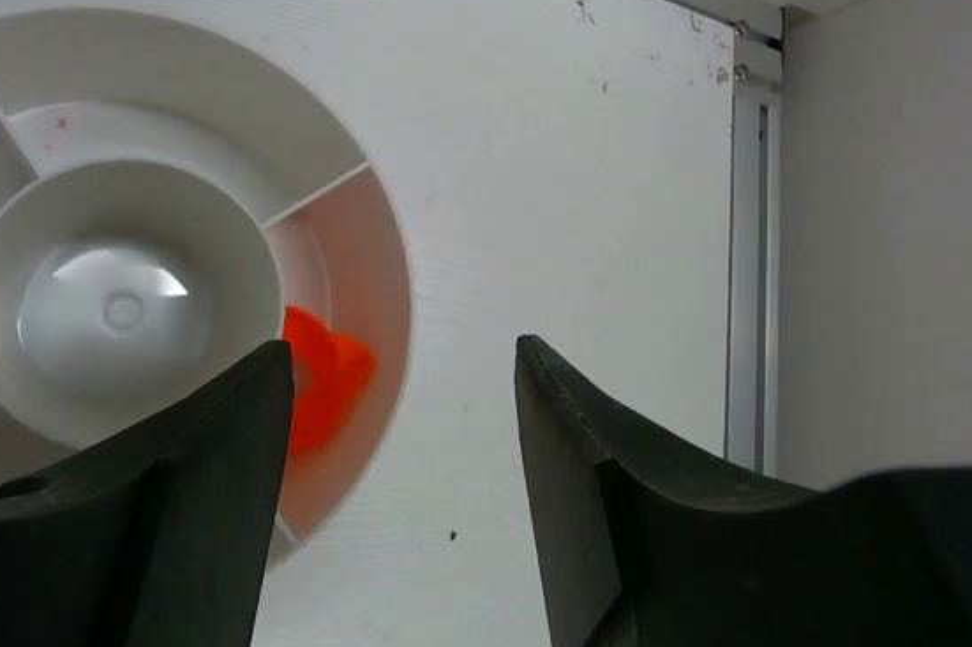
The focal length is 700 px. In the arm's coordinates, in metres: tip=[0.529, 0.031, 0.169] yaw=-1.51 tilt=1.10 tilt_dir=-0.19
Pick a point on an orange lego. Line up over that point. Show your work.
Orange lego: pixel (323, 364)
Going straight down, the gripper lands at: (316, 360)
Error right in the picture ≈ 0.003 m
Error up in the picture ≈ 0.000 m
Picture right, in the arm's axes = (cos(yaw), sin(yaw)) = (cos(-1.51), sin(-1.51)) = (0.061, -0.998)
Picture up, in the arm's axes = (-sin(yaw), cos(yaw)) = (0.998, 0.061)
Move = error right × picture right + error up × picture up = 0.003 × (0.061, -0.998) + 0.000 × (0.998, 0.061) = (0.000, -0.003) m
Target = tip + move = (0.529, 0.031) + (0.000, -0.003) = (0.529, 0.028) m
Distance to move = √(0.000² + (-0.003)²) = 0.003 m
Lined up to begin with (within 0.02 m)? 0.003 < 0.02, so yes
